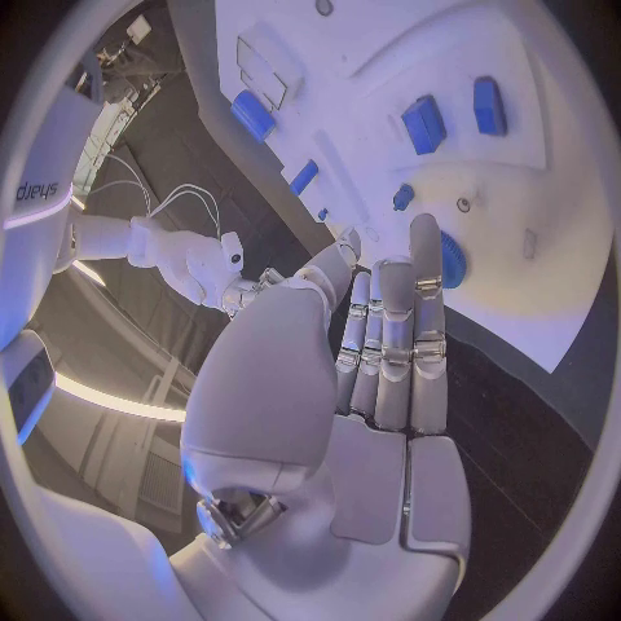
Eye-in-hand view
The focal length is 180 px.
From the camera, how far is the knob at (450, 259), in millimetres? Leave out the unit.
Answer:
121
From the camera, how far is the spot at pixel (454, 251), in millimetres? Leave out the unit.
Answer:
115
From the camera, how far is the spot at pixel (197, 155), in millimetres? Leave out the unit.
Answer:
865
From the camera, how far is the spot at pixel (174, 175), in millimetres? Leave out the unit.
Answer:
820
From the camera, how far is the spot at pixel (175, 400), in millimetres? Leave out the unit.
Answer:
1896
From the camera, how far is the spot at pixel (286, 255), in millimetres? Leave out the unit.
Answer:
1158
